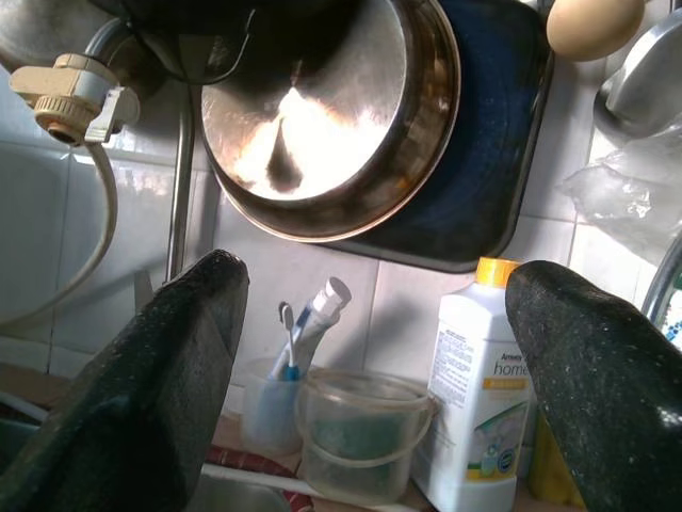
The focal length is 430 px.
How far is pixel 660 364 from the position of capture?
0.062 metres

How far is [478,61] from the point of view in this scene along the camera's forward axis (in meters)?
0.381

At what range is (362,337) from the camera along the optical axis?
46.7 centimetres

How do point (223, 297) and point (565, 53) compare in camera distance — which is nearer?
point (223, 297)

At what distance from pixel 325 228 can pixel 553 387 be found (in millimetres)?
342

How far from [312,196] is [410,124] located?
0.344 feet

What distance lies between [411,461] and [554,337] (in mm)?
368

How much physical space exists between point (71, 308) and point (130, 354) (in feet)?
1.766

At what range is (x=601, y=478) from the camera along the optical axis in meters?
0.068

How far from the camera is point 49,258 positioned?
1.667 ft

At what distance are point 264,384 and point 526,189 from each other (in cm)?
32.9

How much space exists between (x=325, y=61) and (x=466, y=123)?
137mm

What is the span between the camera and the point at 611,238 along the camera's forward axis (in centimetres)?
43.0

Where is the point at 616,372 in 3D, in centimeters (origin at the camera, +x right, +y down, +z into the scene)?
(4.2, 1.9, 6.5)

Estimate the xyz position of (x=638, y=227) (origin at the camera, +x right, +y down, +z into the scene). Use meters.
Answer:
(0.283, -0.021, 0.408)

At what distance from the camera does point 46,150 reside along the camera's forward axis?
0.508 m

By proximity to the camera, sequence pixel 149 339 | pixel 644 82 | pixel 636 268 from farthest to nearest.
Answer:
1. pixel 636 268
2. pixel 644 82
3. pixel 149 339

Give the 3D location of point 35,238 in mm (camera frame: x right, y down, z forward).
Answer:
(-368, -13, 510)

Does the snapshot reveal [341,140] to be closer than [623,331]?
No

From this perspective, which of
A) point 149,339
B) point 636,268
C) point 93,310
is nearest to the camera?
point 149,339

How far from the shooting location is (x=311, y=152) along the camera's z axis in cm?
38.3

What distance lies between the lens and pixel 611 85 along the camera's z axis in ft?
1.233
